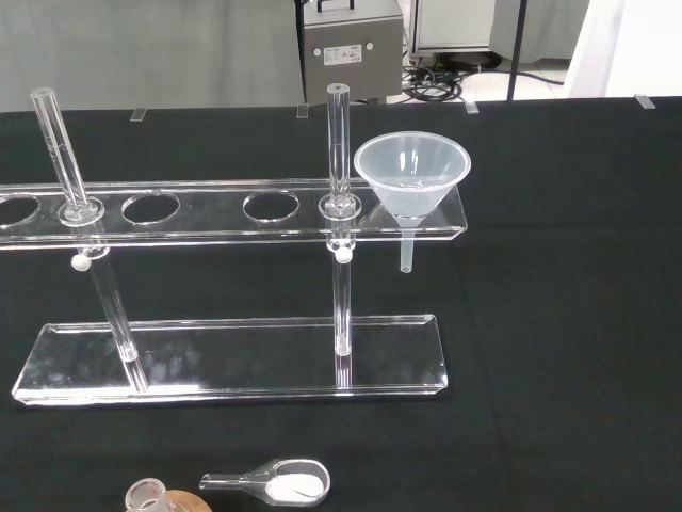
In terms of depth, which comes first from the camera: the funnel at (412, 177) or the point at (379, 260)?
funnel at (412, 177)
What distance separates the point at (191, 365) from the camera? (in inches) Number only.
25.1
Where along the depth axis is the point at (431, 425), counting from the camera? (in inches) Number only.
23.1
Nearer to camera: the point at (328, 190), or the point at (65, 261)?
point at (328, 190)
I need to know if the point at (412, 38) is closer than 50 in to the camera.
no
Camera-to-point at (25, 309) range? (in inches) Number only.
27.6
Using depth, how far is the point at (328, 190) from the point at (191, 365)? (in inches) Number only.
9.2
